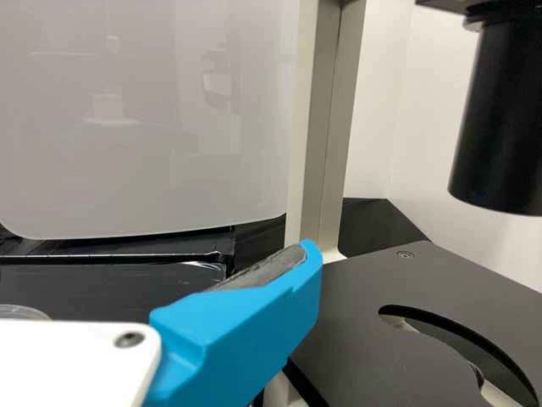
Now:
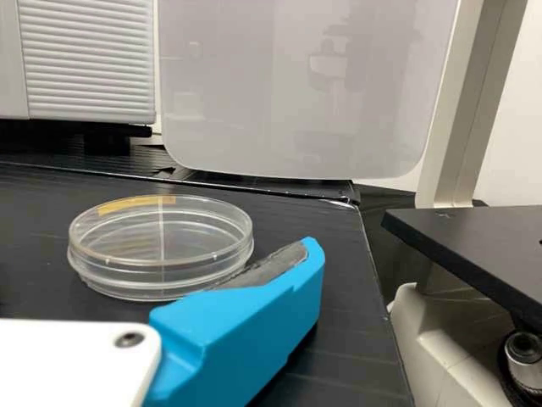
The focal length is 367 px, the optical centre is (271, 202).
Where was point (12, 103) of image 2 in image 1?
out of view
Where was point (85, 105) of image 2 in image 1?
out of view
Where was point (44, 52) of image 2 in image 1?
out of view
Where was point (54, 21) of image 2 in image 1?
out of view
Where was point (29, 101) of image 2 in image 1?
out of view
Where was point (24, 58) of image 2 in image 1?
out of view
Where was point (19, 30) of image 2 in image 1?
out of view
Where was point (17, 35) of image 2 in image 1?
out of view
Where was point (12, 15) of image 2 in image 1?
out of view
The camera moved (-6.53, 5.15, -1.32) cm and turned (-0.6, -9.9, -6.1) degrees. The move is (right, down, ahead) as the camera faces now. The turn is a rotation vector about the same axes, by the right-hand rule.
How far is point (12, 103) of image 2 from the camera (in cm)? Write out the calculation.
Same point in image 1: out of view, so can't triangulate
Depth by eye ~ 36.9 cm
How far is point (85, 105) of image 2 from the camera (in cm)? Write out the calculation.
Same point in image 1: out of view, so can't triangulate
Depth by eye ~ 39.0 cm
